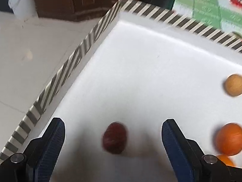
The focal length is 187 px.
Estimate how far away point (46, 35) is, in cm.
145.3
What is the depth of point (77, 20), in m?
1.520
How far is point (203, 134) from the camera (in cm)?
16.3
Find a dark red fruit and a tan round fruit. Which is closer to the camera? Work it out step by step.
Dark red fruit: pixel (114, 141), depth ≈ 14.2 cm
Tan round fruit: pixel (234, 85), depth ≈ 17.9 cm
Compare the depths: 14.2 < 17.9
Closer: dark red fruit
